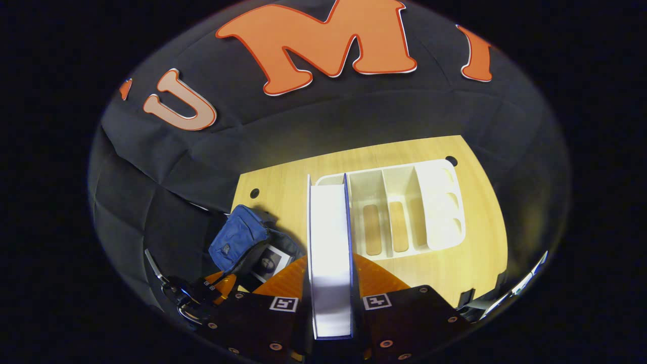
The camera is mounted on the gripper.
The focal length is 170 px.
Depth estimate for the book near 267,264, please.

458 mm, roughly.

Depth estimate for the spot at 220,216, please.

890 mm, roughly.

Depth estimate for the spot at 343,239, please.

120 mm, roughly.

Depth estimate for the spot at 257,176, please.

732 mm, roughly.

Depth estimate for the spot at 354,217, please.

495 mm, roughly.

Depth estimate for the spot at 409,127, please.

478 mm, roughly.

